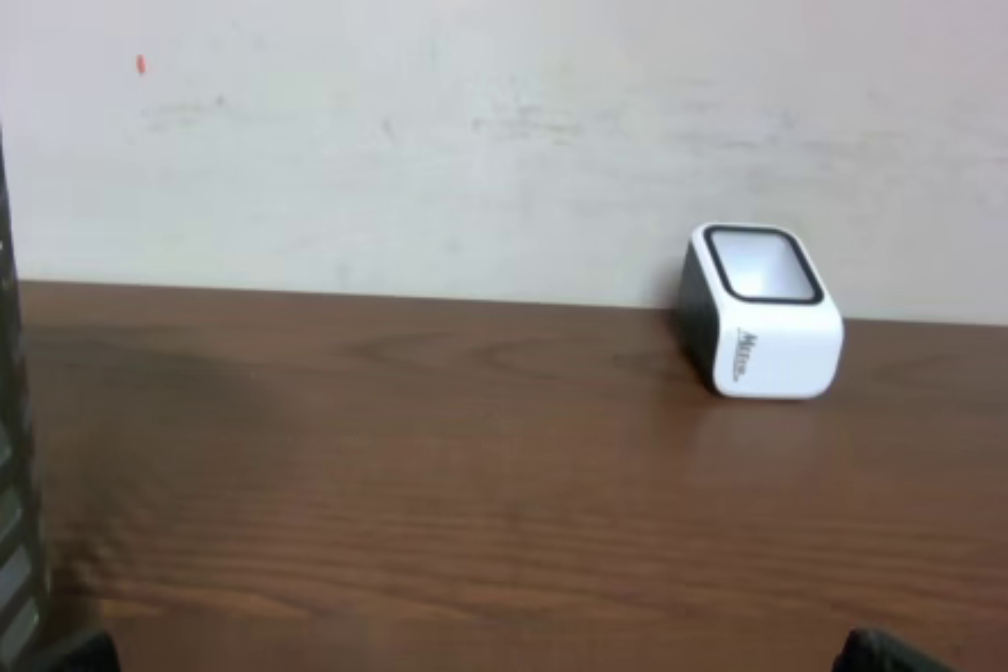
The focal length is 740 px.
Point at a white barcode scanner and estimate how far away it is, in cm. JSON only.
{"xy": [757, 307], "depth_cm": 47.8}
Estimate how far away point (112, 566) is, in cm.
32.2
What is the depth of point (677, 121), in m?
0.539
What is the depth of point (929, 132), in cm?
55.7
